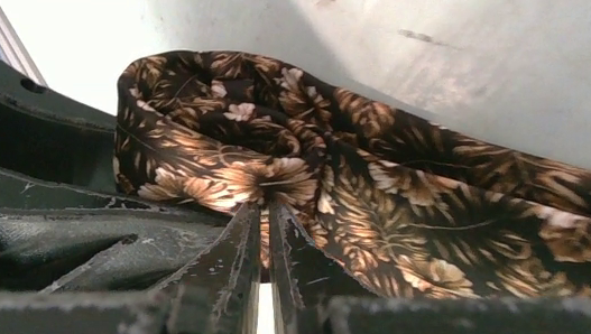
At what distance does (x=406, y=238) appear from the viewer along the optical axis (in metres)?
0.129

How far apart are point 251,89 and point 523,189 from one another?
8.6 centimetres

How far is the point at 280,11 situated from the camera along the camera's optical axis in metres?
0.150

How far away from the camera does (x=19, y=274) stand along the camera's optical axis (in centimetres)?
14.1

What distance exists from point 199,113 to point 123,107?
0.023m

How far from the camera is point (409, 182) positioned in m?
0.126

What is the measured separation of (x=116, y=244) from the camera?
144 millimetres

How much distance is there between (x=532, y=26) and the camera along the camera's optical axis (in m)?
0.099

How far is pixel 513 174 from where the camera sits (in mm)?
108

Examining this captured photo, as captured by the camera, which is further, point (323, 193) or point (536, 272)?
point (323, 193)

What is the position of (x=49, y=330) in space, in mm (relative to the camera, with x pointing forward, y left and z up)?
(33, 17, -11)

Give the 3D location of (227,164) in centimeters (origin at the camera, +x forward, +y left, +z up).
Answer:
(13.6, 2.0, 0.1)

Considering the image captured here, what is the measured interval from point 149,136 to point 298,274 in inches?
2.91

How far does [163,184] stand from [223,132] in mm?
24

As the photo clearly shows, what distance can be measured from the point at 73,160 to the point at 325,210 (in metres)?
0.094

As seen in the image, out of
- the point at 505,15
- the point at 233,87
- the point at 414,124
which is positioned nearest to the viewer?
the point at 505,15

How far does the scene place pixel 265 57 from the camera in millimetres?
157

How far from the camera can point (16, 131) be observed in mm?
160

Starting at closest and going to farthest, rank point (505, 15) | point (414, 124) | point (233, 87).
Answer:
point (505, 15) < point (414, 124) < point (233, 87)

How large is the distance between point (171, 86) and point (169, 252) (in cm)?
5.3

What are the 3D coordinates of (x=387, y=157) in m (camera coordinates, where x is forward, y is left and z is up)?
(0.132, -0.024, 0.003)

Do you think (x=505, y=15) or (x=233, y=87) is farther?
(x=233, y=87)

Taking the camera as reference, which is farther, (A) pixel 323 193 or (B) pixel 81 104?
(B) pixel 81 104
